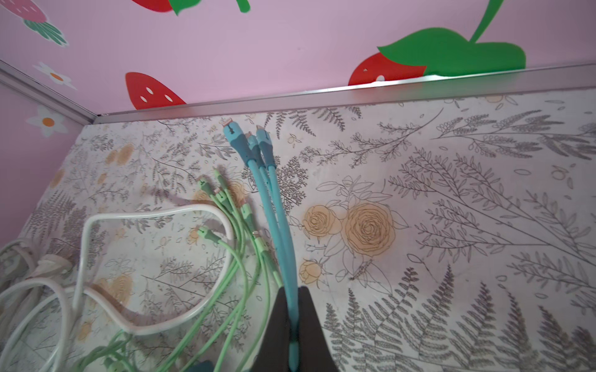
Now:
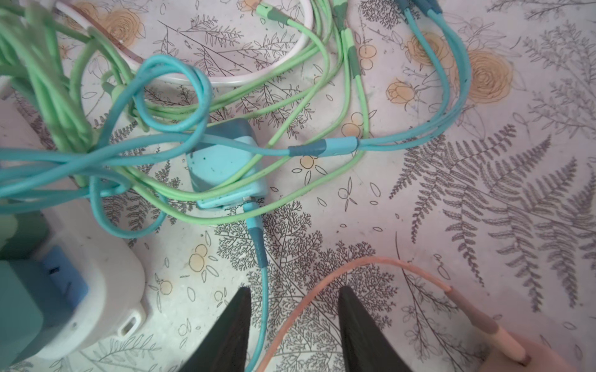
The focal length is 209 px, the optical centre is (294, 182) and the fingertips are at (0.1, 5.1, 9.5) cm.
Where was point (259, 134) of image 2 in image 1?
[214, 355]
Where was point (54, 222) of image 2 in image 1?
out of view
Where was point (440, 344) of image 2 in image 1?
out of view
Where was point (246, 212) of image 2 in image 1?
out of view
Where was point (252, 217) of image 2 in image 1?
out of view
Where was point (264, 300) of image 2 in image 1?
out of view
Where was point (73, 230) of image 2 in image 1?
out of view
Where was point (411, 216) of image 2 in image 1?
out of view
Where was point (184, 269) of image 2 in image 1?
out of view
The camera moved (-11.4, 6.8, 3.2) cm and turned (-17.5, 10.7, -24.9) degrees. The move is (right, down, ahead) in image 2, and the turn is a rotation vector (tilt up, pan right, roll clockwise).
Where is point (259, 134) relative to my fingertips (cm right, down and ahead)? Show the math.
Same point in image 1: (214, 355)
Lens distortion: small
Without the rotation = (214, 355) rotated by (17.5, -10.7, 24.9) degrees = (132, 229)
Parallax in x = 132 - 259 = -127 px
Pixels from centre = 132 - 294 = -162 px
Depth = (focal length * move right - pixels from centre * move ahead) / parallax = (209 * (-11.4) - (-162) * 3.2) / (-127) = (-2382.6 - (-518.4)) / (-127) = -1864.2 / (-127) = 14.7 cm
Right of the camera: about -2.5 cm
Down from the camera: about -3.2 cm
From the fingertips = (right, down, depth) - fingertips = (-2.5, -3.2, 14.7) - (0.1, 5.1, 9.5) = (-2.6, -8.3, 5.2) cm
Would closing now pinch that exact spot? no
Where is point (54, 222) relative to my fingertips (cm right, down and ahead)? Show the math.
Same point in image 1: out of view, so can't triangulate
Depth by eye: about 12.0 cm
Right of the camera = (x - centre x) * depth / focal length = (54 - 294) * 12.0 / 209 = -13.8 cm
Down from the camera = (y - centre y) * depth / focal length = (222 - 182) * 12.0 / 209 = 2.3 cm
From the fingertips = (right, down, depth) - fingertips = (-13.8, 2.3, 12.0) - (0.1, 5.1, 9.5) = (-13.9, -2.8, 2.5) cm
Would closing now pinch that exact spot? no
